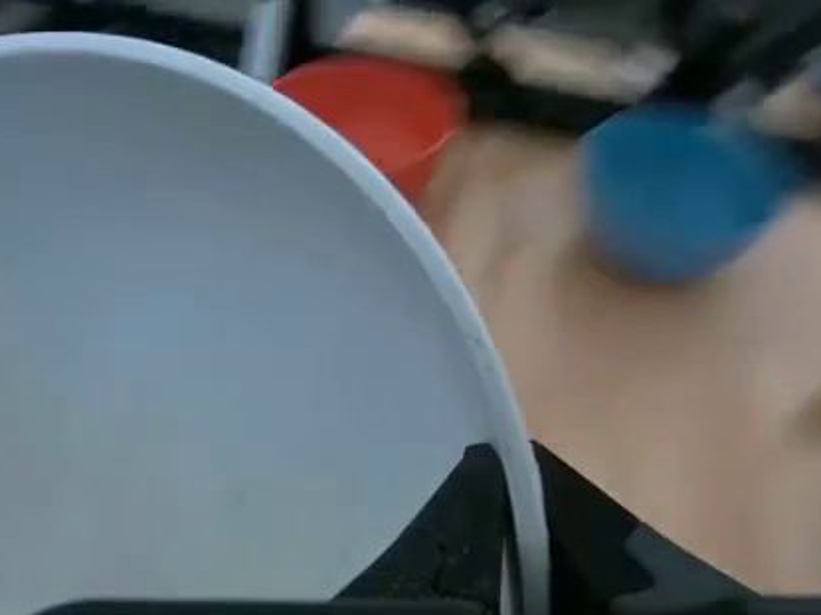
With pixel columns counted from the left edge, is the white bowl located at (157, 386)'s column minus the centre column positive or negative?
negative
Which half of the photo should I crop off to remove the part of the white bowl located at (157, 386), left or right?
left
If only the right half of the picture were kept, would the blue bowl located at (693, 180) be cropped out?
no
